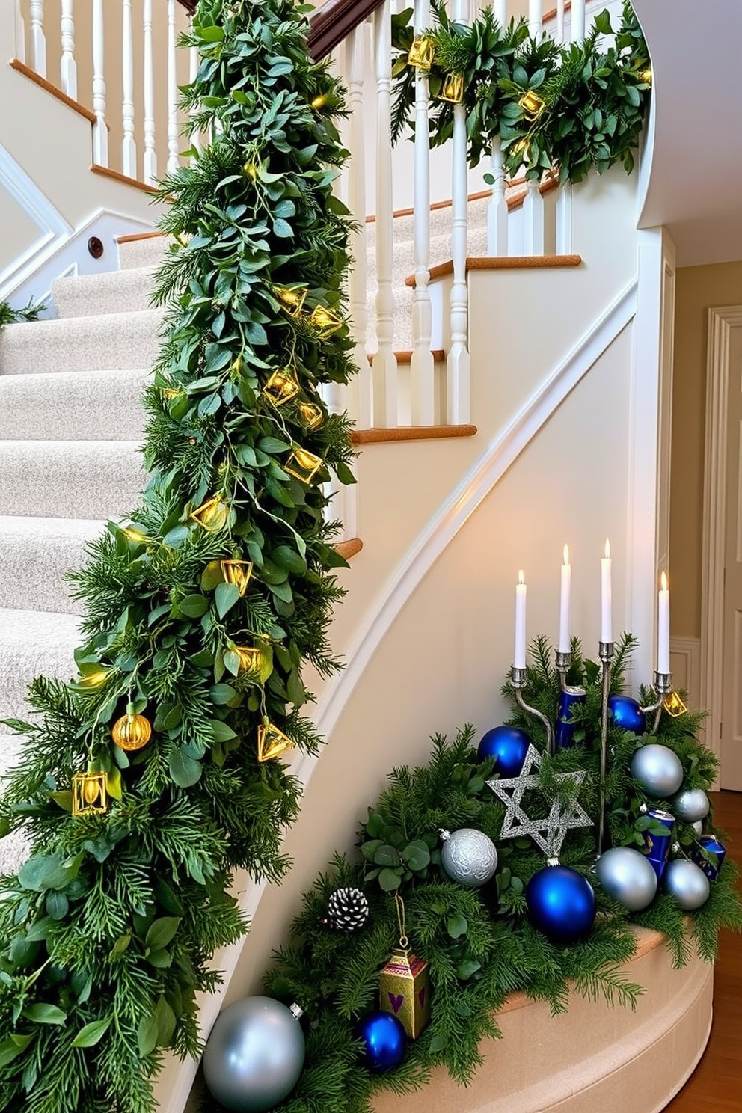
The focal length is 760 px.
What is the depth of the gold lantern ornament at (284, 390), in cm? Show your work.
Edge pixels: (264, 395), (297, 377)
True span ≈ 4.6 cm
Span in the image = √((297 − 264)² + (395 − 377)²) = 38 px
Distance = focal length × true span ÷ span in the image = 760 × 4.6 ÷ 38 = 92.0 cm
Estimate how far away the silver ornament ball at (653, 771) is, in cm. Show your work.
Edge pixels: (656, 744), (656, 799)
True span ≈ 11.7 cm
Span in the image = 799 − 744 = 55 px
Distance = focal length × true span ÷ span in the image = 760 × 11.7 ÷ 55 = 161.7 cm
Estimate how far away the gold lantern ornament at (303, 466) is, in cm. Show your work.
Edge pixels: (290, 454), (319, 471)
True span ≈ 4.2 cm
Span in the image = √((319 − 290)² + (471 − 454)²) = 34 px
Distance = focal length × true span ÷ span in the image = 760 × 4.2 ÷ 34 = 93.9 cm
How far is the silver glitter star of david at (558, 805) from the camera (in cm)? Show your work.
Edge pixels: (492, 778), (590, 827)
True span ≈ 21.8 cm
Span in the image = √((590 − 492)² + (827 − 778)²) = 110 px
Distance = focal length × true span ÷ span in the image = 760 × 21.8 ÷ 110 = 150.6 cm
